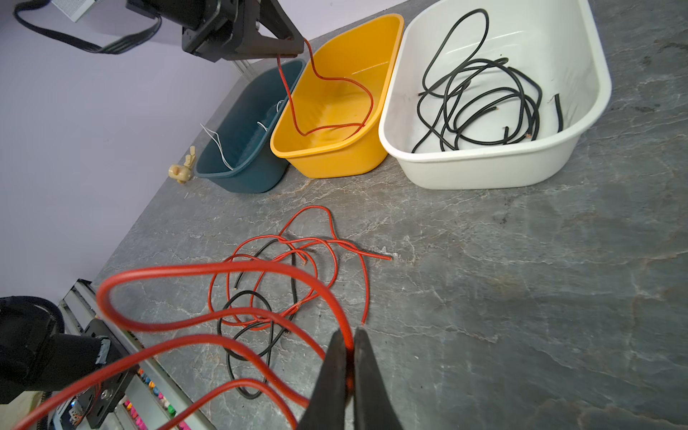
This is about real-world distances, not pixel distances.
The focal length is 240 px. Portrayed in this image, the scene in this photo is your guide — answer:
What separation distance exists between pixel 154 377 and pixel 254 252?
189 millimetres

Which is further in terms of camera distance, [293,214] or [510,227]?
[293,214]

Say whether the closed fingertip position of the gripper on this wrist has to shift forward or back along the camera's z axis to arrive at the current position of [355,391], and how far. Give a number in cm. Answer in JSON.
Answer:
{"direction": "back", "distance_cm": 3.1}

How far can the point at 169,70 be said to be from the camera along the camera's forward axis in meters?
0.675

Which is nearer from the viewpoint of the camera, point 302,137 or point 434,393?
point 434,393

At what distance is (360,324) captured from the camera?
21.9cm

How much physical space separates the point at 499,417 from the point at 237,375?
23.6cm

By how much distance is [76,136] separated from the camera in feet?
1.762

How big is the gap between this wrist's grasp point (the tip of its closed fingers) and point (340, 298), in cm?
15.1

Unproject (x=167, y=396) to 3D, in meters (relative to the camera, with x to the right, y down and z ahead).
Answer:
(-0.213, 0.209, 0.283)

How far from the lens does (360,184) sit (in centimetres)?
30.4

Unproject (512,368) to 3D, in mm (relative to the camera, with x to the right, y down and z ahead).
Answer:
(109, 101, 160)

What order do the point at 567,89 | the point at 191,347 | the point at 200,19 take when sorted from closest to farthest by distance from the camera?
the point at 200,19
the point at 567,89
the point at 191,347

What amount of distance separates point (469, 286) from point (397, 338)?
7.1 cm

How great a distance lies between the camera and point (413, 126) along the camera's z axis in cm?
29.7

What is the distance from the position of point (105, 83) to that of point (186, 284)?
54.7cm

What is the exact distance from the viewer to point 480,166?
189 millimetres

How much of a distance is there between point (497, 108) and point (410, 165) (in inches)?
5.17

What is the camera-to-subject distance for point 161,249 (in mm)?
458

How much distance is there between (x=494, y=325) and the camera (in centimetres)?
17.5

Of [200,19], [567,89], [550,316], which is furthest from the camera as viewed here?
[567,89]

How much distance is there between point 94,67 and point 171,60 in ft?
0.572

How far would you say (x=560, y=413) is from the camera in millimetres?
141

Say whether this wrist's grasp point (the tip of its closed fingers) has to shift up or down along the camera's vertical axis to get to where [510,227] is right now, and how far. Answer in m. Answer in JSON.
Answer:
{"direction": "up", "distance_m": 0.034}

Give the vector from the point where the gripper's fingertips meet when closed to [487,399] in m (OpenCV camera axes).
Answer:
(0.092, 0.069, 0.064)

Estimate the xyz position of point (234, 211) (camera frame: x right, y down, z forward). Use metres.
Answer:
(-0.193, 0.008, 0.407)
